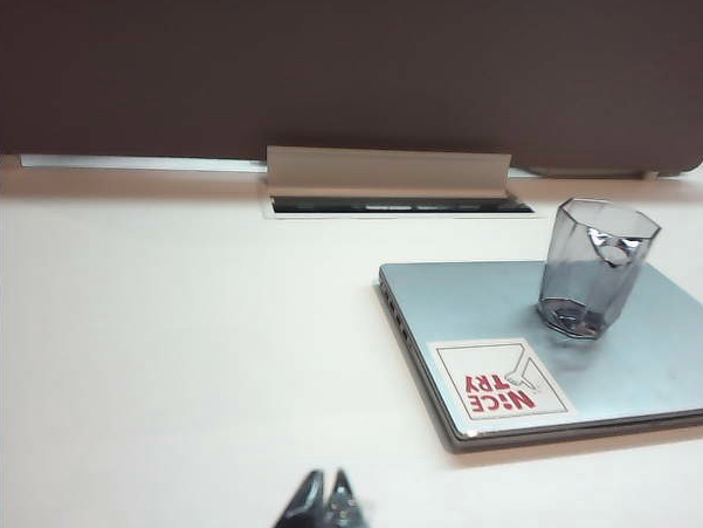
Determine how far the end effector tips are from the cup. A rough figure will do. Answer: 37 cm.
